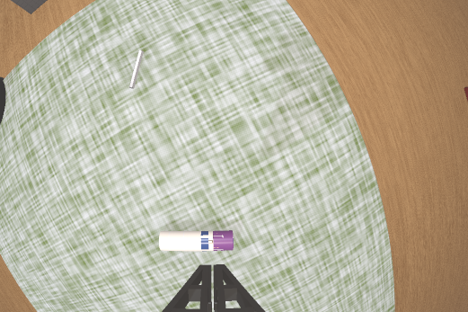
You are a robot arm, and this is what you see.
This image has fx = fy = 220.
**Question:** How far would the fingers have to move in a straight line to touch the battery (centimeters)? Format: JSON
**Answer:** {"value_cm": 7.1}

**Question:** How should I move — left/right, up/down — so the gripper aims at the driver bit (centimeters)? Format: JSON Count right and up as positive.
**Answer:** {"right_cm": -6.9, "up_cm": 13.7}

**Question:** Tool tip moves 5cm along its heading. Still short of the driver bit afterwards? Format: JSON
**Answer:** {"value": true}

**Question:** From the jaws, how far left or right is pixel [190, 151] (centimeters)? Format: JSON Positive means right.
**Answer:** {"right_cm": -1.8}

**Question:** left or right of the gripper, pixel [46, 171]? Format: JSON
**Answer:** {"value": "left"}

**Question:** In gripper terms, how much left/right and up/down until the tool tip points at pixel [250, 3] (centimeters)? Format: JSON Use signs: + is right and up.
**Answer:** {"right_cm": 4.0, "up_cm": 21.4}

